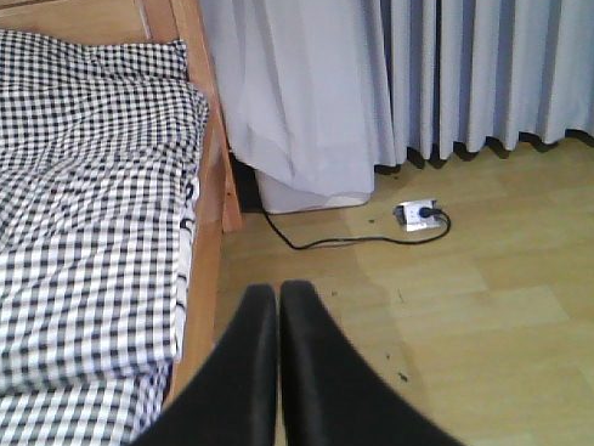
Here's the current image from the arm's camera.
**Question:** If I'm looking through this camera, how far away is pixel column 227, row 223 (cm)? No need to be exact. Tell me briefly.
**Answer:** Somewhere near 178 cm.

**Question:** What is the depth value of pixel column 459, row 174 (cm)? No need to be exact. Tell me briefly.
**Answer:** Around 193 cm.

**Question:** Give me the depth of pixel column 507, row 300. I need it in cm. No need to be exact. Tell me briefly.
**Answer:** The depth is 146 cm.

